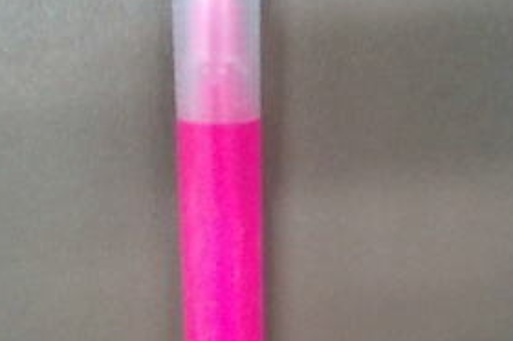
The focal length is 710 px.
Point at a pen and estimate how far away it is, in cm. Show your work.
Pixel: (224, 281)
Endpoints: (180, 240), (262, 237)
Span in pixels = sqrt((262 - 180)^2 + (240 - 237)^2) = 82 px
Actual span: about 1.5 cm
Distance = focal length * actual span / span in pixels = 710 * 1.5 / 82 = 13.0 cm
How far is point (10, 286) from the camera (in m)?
0.146
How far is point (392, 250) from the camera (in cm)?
14.1
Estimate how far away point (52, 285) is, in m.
0.146
